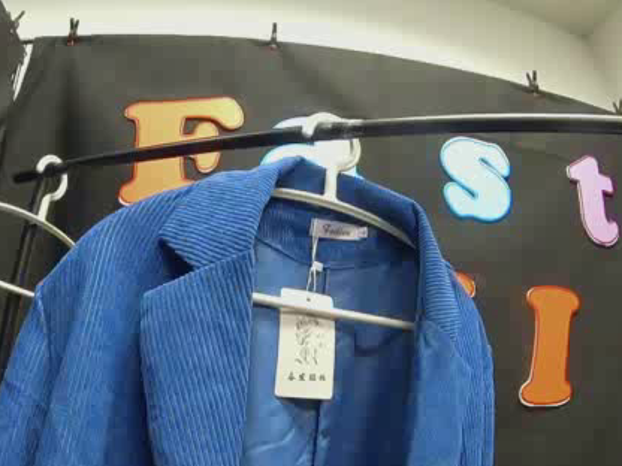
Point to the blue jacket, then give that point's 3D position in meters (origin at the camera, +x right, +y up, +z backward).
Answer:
(187, 439), at (-0.064, -0.130, -0.235)

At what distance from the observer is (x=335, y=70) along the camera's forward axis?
3.949 feet

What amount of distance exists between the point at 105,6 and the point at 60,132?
45.25 inches

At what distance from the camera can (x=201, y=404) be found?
24.7 centimetres

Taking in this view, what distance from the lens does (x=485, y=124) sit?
0.40 m

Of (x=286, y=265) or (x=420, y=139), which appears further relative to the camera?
(x=420, y=139)

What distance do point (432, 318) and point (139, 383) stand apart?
0.750 ft

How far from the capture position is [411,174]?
42.67 inches

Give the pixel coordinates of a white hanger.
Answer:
(332, 166)

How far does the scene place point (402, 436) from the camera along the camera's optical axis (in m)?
0.33

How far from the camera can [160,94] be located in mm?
1109

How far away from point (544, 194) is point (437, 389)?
0.97 m

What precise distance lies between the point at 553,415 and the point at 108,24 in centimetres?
167.3

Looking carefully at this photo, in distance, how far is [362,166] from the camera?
1.07 meters

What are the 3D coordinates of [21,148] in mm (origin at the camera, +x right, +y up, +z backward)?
(-703, 261, -1020)

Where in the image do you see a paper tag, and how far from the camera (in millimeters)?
[304, 345], 359 millimeters

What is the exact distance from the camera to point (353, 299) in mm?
405

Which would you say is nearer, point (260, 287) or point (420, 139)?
point (260, 287)

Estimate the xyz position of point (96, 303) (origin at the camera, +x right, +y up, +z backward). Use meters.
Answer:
(-0.127, -0.047, -0.260)

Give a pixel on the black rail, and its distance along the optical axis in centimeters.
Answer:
(426, 127), 41.4 centimeters

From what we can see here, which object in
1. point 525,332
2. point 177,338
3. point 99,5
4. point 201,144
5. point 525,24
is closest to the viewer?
point 177,338
